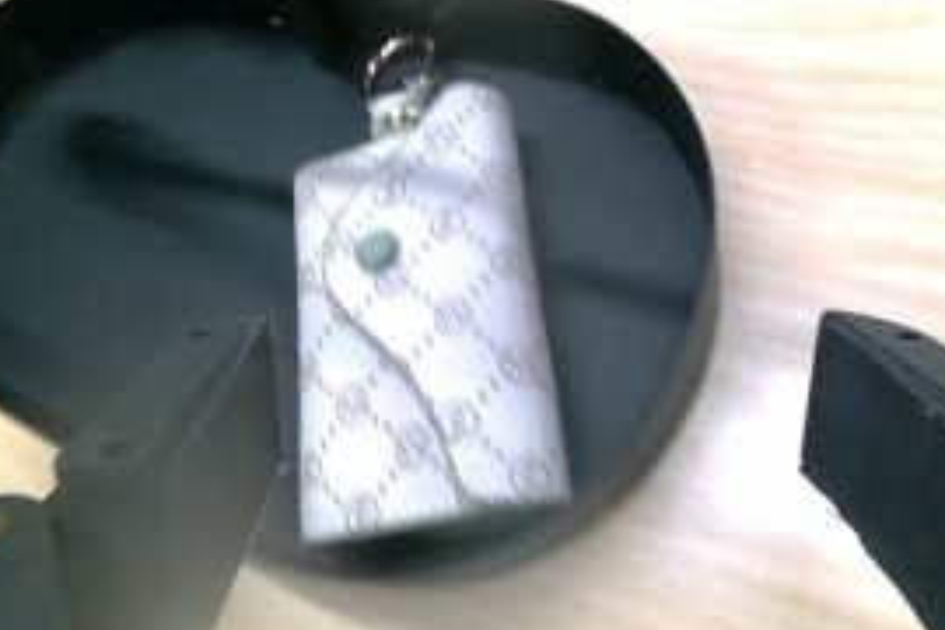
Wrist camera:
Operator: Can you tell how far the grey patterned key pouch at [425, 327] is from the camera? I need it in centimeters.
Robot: 16.8
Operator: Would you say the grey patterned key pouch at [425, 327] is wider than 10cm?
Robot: no
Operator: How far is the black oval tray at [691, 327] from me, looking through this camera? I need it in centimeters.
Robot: 14.8
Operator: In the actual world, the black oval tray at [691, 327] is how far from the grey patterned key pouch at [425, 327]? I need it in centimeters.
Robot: 5.6
